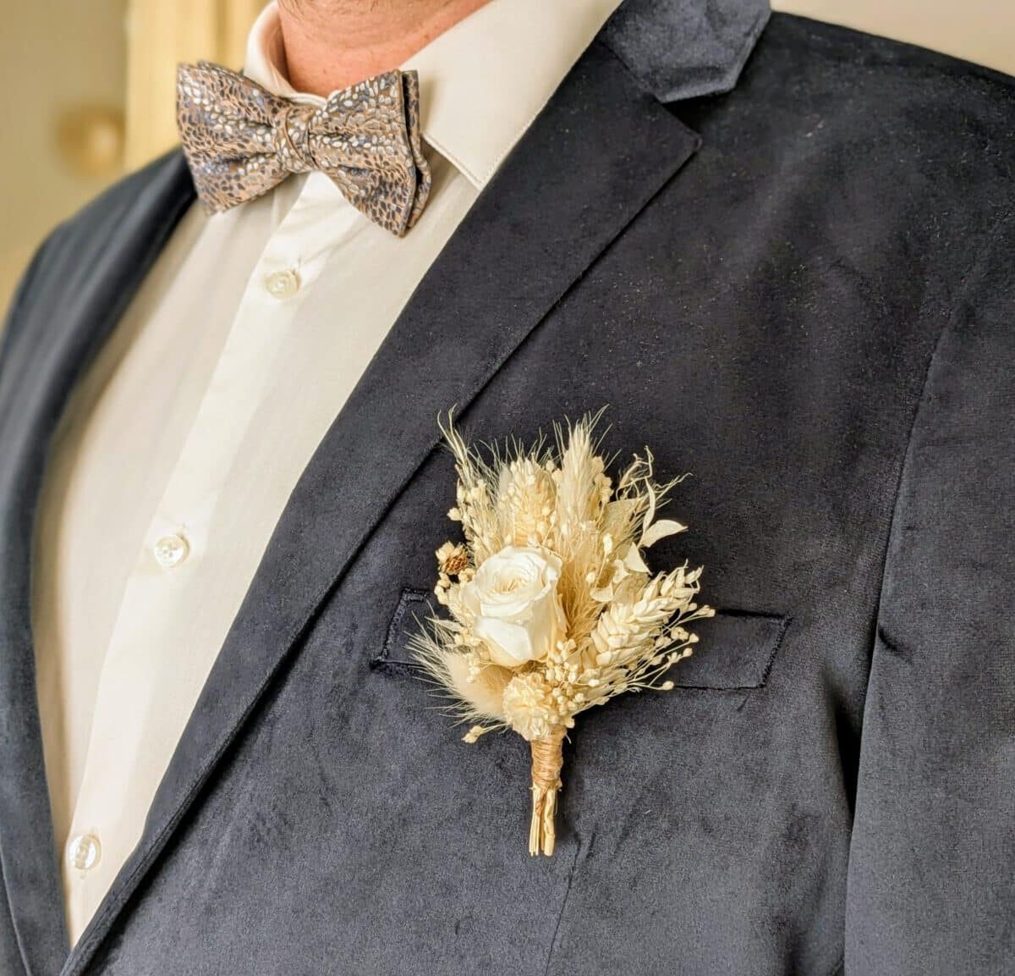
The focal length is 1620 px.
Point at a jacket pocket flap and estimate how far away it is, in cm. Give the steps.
Pixel: (705, 667)
Edges: (389, 634), (776, 652)
Size in pixels = √((776 − 389)² + (652 − 634)²) = 387 px
Actual size ≈ 11.6 cm
Distance = focal length × actual size ÷ size in pixels = 1620 × 11.6 ÷ 387 = 48.6 cm
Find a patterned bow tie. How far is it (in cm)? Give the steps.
Pixel: (304, 140)
Edges: (177, 120), (425, 158)
Size in pixels = √((425 − 177)² + (158 − 120)²) = 251 px
Actual size ≈ 8.9 cm
Distance = focal length × actual size ÷ size in pixels = 1620 × 8.9 ÷ 251 = 57.4 cm
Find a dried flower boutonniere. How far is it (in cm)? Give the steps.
Pixel: (553, 598)
Edges: (529, 850), (574, 423)
Size in pixels = √((574 − 529)² + (850 − 423)²) = 429 px
Actual size ≈ 12.1 cm
Distance = focal length × actual size ÷ size in pixels = 1620 × 12.1 ÷ 429 = 45.7 cm
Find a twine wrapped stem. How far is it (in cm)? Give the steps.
Pixel: (545, 791)
Edges: (537, 857), (554, 728)
Size in pixels = √((554 − 537)² + (857 − 728)²) = 130 px
Actual size ≈ 3.7 cm
Distance = focal length × actual size ÷ size in pixels = 1620 × 3.7 ÷ 130 = 46.1 cm
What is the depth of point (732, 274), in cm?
51.2
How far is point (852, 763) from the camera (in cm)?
49.4
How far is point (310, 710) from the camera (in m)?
0.494
